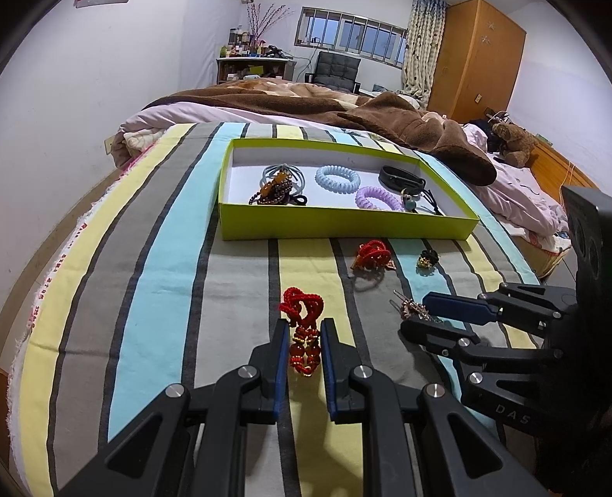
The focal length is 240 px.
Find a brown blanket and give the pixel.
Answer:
(346, 110)

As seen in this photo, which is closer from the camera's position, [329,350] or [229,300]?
[329,350]

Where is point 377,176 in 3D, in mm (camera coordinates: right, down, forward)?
(98, -100, 310)

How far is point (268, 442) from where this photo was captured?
0.284 ft

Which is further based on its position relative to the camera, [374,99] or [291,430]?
[374,99]

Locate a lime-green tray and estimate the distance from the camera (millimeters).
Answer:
[346, 226], 194 millimeters

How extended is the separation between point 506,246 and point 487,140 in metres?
1.448

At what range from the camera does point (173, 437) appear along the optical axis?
0.042 metres

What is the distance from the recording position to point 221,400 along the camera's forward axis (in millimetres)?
59

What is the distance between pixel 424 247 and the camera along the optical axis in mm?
218

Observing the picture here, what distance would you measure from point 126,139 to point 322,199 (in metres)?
0.625

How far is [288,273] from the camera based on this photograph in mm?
167

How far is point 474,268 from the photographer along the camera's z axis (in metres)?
0.213

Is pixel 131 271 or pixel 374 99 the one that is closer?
pixel 131 271

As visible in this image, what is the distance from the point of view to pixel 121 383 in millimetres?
87

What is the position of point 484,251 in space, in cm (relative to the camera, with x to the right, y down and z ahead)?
(22.6, 0.0, 24.1)

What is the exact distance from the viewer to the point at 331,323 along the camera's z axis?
112mm

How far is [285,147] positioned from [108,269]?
0.780 ft

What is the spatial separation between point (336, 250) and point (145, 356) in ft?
0.519
